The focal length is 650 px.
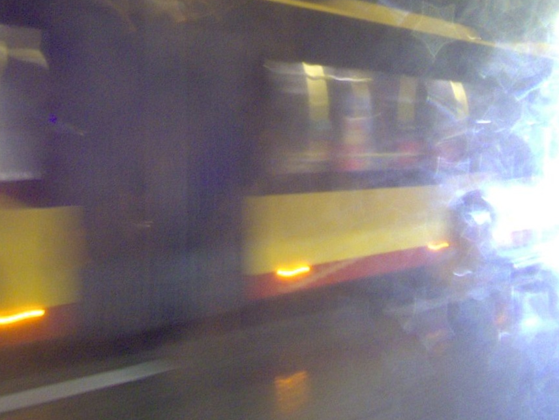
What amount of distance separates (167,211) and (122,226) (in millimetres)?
377

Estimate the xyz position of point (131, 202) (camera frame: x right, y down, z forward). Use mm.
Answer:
(-1069, -58, 4677)

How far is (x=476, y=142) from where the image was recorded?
937 centimetres

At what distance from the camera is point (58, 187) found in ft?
14.1

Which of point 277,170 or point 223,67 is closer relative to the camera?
point 223,67

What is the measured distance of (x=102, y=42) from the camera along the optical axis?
176 inches

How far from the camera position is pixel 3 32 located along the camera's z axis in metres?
3.97

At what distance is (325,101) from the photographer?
27.0ft

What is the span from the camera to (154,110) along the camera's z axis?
4.78 m

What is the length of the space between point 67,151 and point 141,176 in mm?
606

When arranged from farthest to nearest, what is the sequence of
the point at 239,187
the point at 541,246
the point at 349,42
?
1. the point at 541,246
2. the point at 349,42
3. the point at 239,187

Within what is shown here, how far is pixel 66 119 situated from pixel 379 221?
3.37 meters

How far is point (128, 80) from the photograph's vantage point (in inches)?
182

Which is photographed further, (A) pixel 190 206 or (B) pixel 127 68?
(A) pixel 190 206

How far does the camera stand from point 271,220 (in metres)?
5.57

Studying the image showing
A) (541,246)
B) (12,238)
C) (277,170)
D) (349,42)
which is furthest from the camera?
(541,246)

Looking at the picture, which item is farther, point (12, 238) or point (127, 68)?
point (127, 68)

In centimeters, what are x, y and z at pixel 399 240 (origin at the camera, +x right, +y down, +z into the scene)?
(124, 29, 677)

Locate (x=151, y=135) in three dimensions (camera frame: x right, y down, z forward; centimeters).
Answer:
(-95, -53, 478)

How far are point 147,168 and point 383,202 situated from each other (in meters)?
2.69

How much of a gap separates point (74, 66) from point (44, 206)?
3.04 ft

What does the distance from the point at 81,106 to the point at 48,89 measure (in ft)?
0.87

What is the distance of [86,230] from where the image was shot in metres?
4.43
